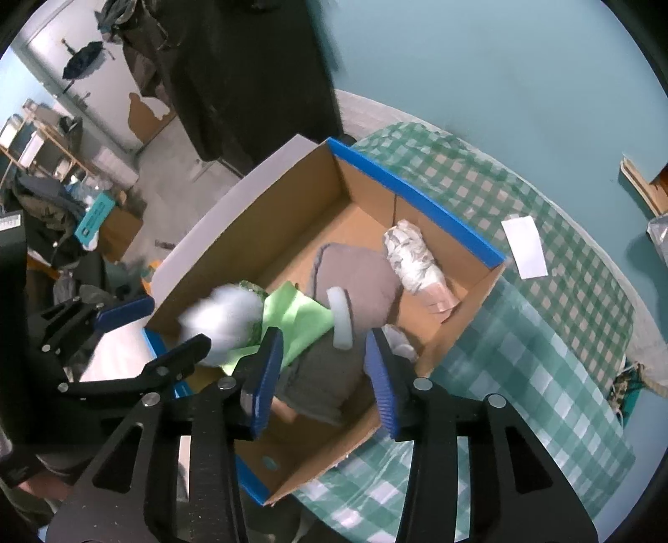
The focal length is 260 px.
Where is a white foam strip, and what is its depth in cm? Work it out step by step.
Location: (340, 318)
Endpoints: (336, 286), (344, 350)
Apparent size = √((344 − 336)² + (350 − 286)²) = 64 px
Real size ≈ 7.2 cm
Distance from the camera = focal length × real size / apparent size = 260 × 7.2 / 64 = 29.2 cm
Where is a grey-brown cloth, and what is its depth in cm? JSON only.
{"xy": [359, 272], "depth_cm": 29.7}
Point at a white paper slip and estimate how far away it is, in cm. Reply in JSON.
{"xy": [524, 247], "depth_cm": 57.7}
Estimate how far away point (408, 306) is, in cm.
29.7
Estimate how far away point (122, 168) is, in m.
1.585
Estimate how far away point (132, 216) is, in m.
1.420
